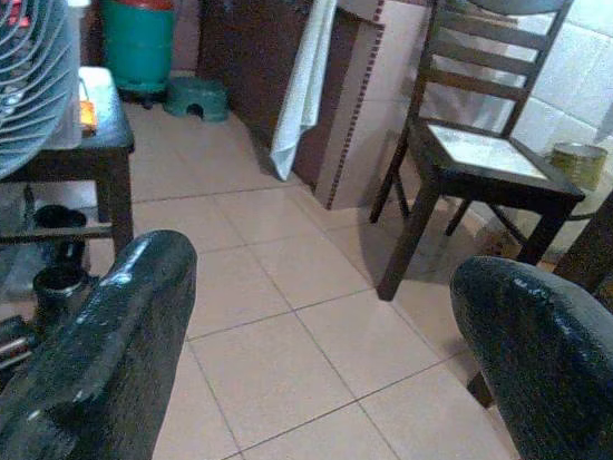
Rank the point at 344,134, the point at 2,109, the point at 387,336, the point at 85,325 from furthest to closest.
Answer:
the point at 344,134
the point at 387,336
the point at 2,109
the point at 85,325

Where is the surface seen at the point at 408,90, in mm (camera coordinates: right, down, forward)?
(315, -429, 1406)

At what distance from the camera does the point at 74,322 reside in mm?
66

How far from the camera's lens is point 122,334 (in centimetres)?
6.3

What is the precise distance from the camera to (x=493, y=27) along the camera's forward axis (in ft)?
4.17

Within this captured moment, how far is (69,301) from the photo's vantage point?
79.9 cm

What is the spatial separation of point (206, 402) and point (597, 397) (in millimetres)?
893

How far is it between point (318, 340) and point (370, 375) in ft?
0.46

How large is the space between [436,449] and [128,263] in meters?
0.97

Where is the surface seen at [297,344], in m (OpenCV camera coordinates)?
(-0.021, 0.260, 1.020)

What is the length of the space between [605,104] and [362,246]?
32.76 inches

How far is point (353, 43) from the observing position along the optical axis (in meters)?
1.31

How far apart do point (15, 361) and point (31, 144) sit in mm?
586

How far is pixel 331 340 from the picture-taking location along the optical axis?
1054mm

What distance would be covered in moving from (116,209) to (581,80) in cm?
137.8

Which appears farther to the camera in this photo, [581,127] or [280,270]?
[581,127]

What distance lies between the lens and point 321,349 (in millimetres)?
1025

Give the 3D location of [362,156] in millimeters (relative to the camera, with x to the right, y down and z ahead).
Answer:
(180, -235, 1458)

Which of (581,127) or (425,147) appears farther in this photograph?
(581,127)

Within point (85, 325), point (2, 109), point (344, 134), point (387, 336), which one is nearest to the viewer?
point (85, 325)

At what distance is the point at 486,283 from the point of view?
0.09 m

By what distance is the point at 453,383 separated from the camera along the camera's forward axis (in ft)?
3.41
